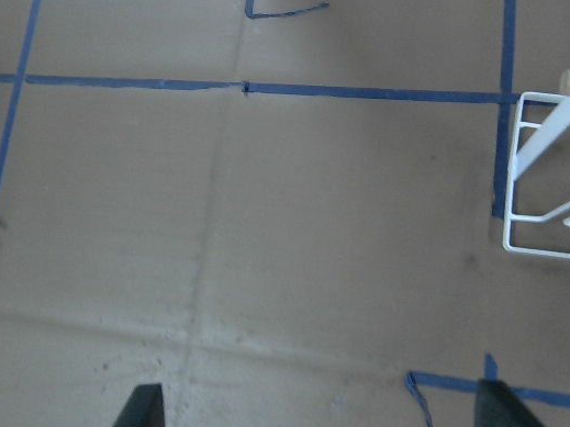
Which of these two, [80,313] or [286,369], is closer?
[286,369]

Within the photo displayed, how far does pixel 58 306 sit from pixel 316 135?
0.294 m

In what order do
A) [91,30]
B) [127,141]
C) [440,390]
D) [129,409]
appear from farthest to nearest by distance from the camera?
[91,30] > [127,141] > [440,390] > [129,409]

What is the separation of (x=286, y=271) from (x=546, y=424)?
234 mm

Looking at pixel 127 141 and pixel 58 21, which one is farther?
pixel 58 21

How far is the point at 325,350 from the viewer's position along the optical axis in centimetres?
43.2

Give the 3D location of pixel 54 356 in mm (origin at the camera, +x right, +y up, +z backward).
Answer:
(-217, -134, -479)

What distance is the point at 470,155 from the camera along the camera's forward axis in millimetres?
438

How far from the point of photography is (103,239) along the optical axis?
0.490 metres

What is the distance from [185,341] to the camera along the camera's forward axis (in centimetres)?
45.6

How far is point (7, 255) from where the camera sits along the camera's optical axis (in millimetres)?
508

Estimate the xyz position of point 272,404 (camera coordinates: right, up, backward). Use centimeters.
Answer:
(-1.0, -16.1, -43.2)

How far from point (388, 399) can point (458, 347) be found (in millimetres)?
70

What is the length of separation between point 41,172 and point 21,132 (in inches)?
2.11

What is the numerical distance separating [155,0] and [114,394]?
392mm

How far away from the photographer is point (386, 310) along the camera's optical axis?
0.429 m

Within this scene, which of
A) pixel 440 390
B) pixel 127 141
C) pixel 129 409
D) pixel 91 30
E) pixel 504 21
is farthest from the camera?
pixel 91 30

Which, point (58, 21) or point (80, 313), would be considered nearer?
point (80, 313)

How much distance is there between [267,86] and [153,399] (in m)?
0.391

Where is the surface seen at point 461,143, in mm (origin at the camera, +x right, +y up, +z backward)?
(152, 61, -442)

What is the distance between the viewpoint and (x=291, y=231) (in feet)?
1.498

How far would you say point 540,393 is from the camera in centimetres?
39.5

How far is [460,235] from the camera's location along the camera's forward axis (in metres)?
0.428
